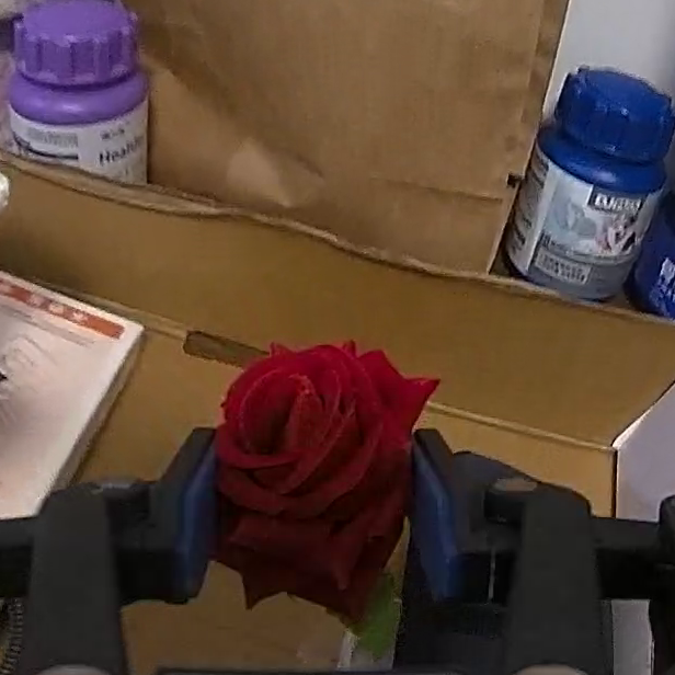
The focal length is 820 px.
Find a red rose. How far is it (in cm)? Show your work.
Location: (316, 426)
Opposite edges: (282, 591), (341, 347)
Size in the image = √((341 - 282)² + (591 - 347)²) = 251 px
True size ≈ 4.3 cm
Distance = focal length × true size / size in the image = 820 × 4.3 / 251 = 14.0 cm
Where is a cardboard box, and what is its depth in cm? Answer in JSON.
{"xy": [620, 407], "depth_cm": 28.6}
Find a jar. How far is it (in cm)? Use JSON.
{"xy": [79, 91], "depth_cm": 32.5}
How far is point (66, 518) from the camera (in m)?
0.09
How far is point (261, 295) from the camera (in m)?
0.30
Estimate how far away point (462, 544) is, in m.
0.10
